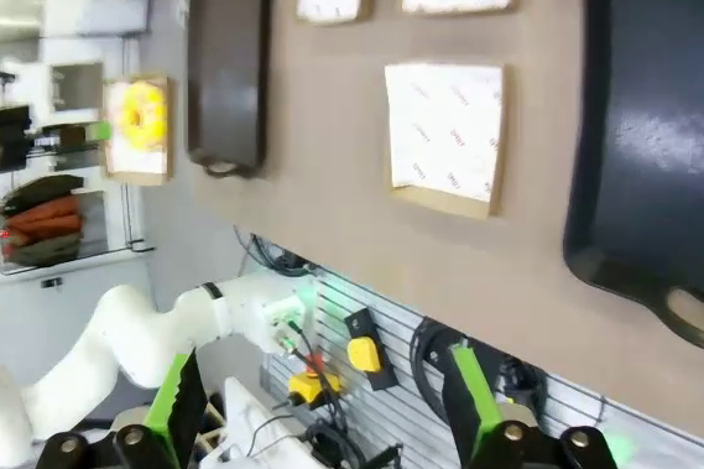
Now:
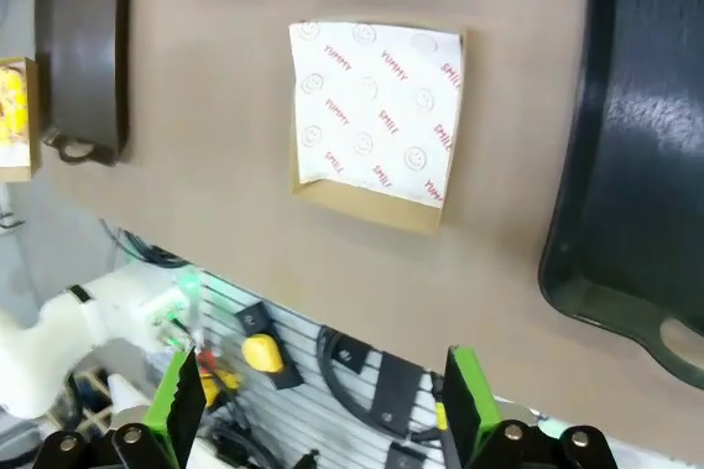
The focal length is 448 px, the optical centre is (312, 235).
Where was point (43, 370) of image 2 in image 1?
[170, 350]
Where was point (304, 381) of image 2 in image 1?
[398, 383]
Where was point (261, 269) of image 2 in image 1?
[364, 261]
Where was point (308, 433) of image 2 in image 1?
[398, 436]
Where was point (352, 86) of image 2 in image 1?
[431, 112]
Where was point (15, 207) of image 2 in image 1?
[147, 234]
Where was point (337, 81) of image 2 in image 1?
[420, 109]
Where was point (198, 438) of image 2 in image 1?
[297, 437]
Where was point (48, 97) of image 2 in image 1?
[197, 124]
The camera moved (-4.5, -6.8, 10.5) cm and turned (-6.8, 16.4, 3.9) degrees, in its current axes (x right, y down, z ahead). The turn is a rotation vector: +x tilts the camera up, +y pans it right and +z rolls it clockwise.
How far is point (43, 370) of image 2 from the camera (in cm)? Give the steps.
Same point in image 1: (170, 350)
Lens distortion: too large to triangulate
Estimated depth ≈ 57.0 cm
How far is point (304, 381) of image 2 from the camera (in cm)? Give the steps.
Same point in image 1: (398, 383)
Lens distortion: too large to triangulate
Estimated depth ≈ 69.4 cm
